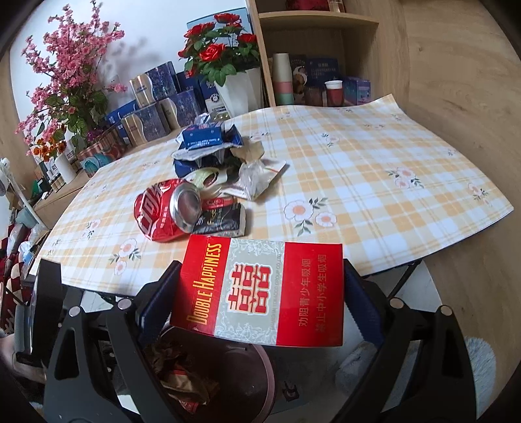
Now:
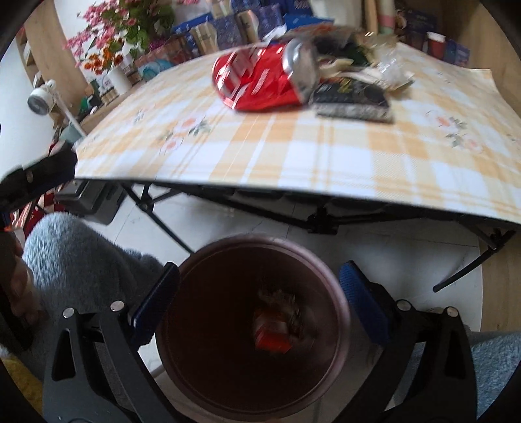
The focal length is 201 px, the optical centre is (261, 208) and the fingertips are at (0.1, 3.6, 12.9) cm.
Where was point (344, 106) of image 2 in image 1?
[211, 235]
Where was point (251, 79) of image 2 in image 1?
[158, 216]
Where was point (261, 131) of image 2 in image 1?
[168, 259]
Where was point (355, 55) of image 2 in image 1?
[235, 161]
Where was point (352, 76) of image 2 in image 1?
[227, 192]
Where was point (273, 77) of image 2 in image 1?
[168, 219]
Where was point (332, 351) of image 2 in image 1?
[265, 381]
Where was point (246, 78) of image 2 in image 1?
[155, 215]
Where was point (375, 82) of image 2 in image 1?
[243, 194]
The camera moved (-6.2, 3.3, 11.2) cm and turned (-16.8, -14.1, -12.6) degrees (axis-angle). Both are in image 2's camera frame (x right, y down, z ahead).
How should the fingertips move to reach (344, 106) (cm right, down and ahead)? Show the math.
Same point in image 1: (211, 235)
Lens distortion: too large to triangulate
Estimated depth ≈ 13.1 cm
Right of the camera ≈ 6.4 cm
Down from the camera ≈ -7.9 cm
Offset = (right, down, depth) − fingertips = (6.4, -7.9, 13.1) − (0.1, 3.6, 12.9) = (6.3, -11.5, 0.2) cm
Between the fingers? no
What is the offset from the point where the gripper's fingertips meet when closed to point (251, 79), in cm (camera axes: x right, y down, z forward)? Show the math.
Same point in image 1: (158, 216)
Lens distortion: too large to triangulate
Estimated depth ≈ 17.1 cm
Right of the camera ≈ -1.0 cm
Down from the camera ≈ -12.9 cm
Offset = (right, down, depth) − fingertips = (-1.0, -12.9, 17.1) − (0.1, 3.6, 12.9) = (-1.1, -16.5, 4.2) cm
Between the fingers? no
